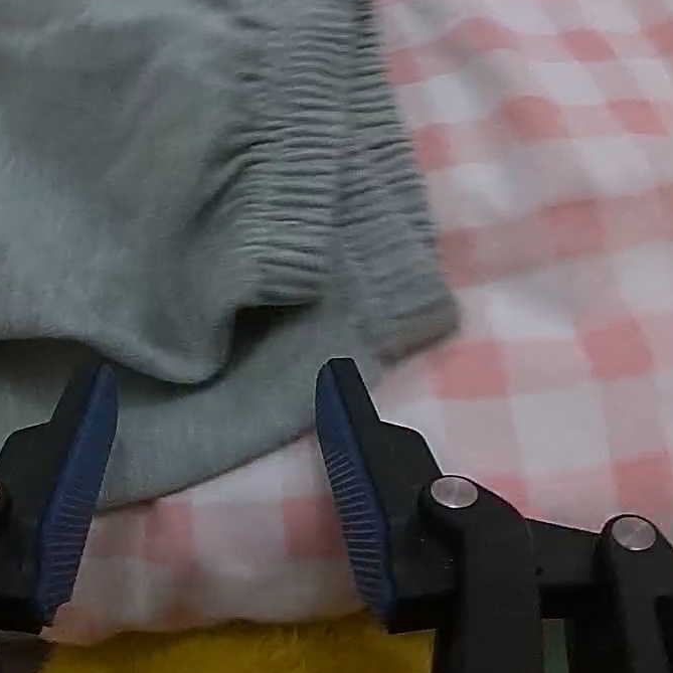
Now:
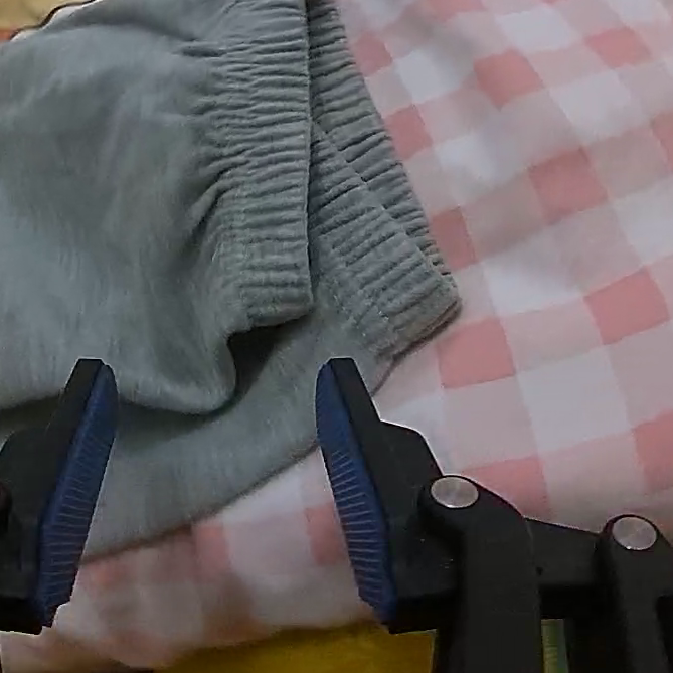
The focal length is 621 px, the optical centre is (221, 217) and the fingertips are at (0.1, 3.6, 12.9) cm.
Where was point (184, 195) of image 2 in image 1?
[211, 159]
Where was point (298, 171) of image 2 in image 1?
[331, 159]
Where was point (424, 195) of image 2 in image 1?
[438, 210]
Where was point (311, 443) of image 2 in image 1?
[299, 431]
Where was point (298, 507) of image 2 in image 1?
[276, 495]
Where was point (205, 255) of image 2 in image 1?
[217, 224]
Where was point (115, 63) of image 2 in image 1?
[157, 14]
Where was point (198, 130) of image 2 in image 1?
[237, 97]
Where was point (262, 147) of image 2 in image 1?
[298, 128]
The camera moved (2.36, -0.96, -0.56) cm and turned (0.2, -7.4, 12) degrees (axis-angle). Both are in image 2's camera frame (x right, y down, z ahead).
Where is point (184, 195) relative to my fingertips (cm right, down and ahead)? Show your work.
Same point in image 1: (211, 159)
Lens distortion: small
Without the rotation = (211, 159) rotated by (-0.2, 7.4, -12) degrees = (279, 156)
Shift in x = 279 - 184 = 95 px
Pixels from centre = 279 - 221 = 58 px
Depth = (focal length * move right - pixels from centre * move ahead) / shift = (621 * 2.36 - 58 * (-0.56)) / 95 = (1465.56 - (-32.48)) / 95 = 1498.04 / 95 = 15.8 cm
Right of the camera = (x - centre x) * depth / focal length = (184 - 221) * 15.8 / 621 = -0.9 cm
Down from the camera = (y - centre y) * depth / focal length = (195 - 217) * 15.8 / 621 = -0.6 cm
From the fingertips = (right, down, depth) - fingertips = (-0.9, -0.6, 15.8) - (0.1, 3.6, 12.9) = (-1.0, -4.2, 2.9) cm
If I closed now, would that point be between the fingertips? no
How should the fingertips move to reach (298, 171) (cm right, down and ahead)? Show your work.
Same point in image 1: (331, 159)
Lens distortion: small
Without the rotation = (331, 159) rotated by (-0.2, 7.4, -12) degrees = (401, 129)
Shift in x = 401 - 298 = 103 px
Pixels from centre = 401 - 221 = 180 px
Depth = (focal length * move right - pixels from centre * move ahead) / shift = (621 * 2.36 - 180 * (-0.56)) / 103 = (1465.56 - (-100.8)) / 103 = 1566.36 / 103 = 15.2 cm
Right of the camera = (x - centre x) * depth / focal length = (298 - 221) * 15.2 / 621 = 1.9 cm
Down from the camera = (y - centre y) * depth / focal length = (171 - 217) * 15.2 / 621 = -1.1 cm
From the fingertips = (right, down, depth) - fingertips = (1.9, -1.1, 15.2) - (0.1, 3.6, 12.9) = (1.8, -4.7, 2.3) cm
If I closed now, would that point be between the fingertips? no
